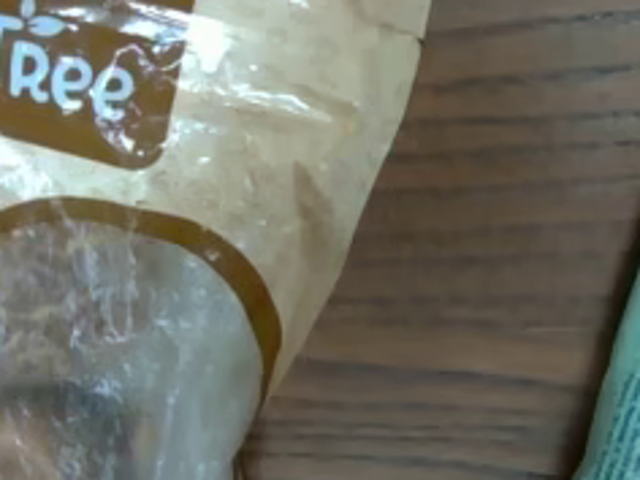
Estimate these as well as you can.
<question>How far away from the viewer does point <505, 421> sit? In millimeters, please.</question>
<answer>195</answer>
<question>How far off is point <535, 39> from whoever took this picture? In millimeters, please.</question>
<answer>181</answer>
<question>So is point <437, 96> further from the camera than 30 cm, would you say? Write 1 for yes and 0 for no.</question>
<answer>0</answer>
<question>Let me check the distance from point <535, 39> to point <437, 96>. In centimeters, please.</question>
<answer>2.3</answer>
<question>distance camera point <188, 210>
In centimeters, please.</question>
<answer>17.9</answer>
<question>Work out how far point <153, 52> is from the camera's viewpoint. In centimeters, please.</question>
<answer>17.2</answer>
